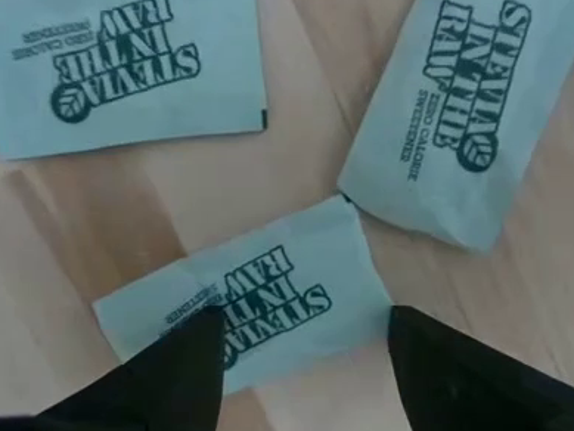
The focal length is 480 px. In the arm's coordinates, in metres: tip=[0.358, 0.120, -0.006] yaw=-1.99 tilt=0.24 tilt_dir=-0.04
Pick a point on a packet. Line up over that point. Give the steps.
Packet: pixel (266, 307)
Spot straight below the gripper: (313, 327)
Error right in the image ≈ -0.011 m
Error up in the image ≈ 0.005 m
Image right, in the arm's axes = (cos(yaw), sin(yaw)) = (cos(-1.99), sin(-1.99)) = (-0.407, -0.913)
Image up, in the arm's axes = (-sin(yaw), cos(yaw)) = (0.913, -0.407)
Move = error right × image right + error up × image up = -0.011 × (-0.407, -0.913) + 0.005 × (0.913, -0.407) = (0.009, 0.008) m
New position = tip + move = (0.358, 0.120) + (0.009, 0.008) = (0.367, 0.128) m
Distance to move = √(0.009² + 0.008²) = 0.012 m
Lined up before moving (within 0.02 m)? 0.012 < 0.02, so yes
